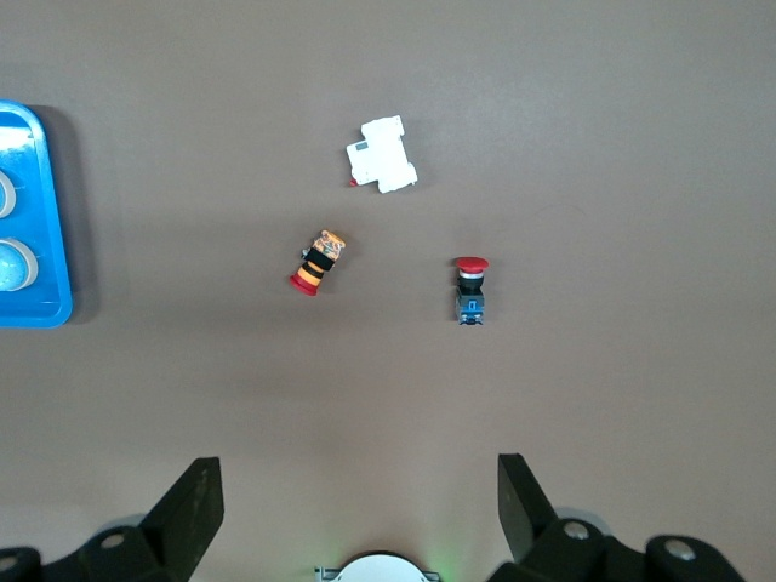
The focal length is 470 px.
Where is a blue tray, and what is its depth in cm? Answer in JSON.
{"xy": [41, 303], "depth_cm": 59.4}
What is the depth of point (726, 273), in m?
0.58
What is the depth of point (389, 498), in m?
0.68
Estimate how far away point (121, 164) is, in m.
0.55
